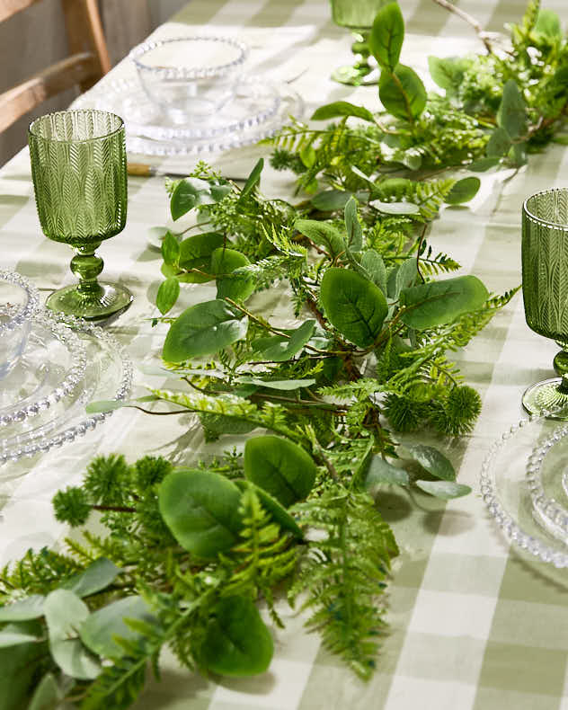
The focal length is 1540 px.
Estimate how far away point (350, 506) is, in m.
1.00
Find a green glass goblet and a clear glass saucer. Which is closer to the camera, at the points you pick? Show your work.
Green glass goblet: pixel (82, 200), depth ≈ 127.2 cm
Clear glass saucer: pixel (209, 131), depth ≈ 159.0 cm
Compare the depths: 127.2 < 159.0
Answer: green glass goblet
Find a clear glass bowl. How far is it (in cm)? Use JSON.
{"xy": [190, 74], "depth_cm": 169.0}
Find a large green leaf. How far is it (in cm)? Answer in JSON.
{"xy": [441, 301], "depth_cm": 109.7}
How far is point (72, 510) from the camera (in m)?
0.98
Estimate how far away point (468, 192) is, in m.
1.45
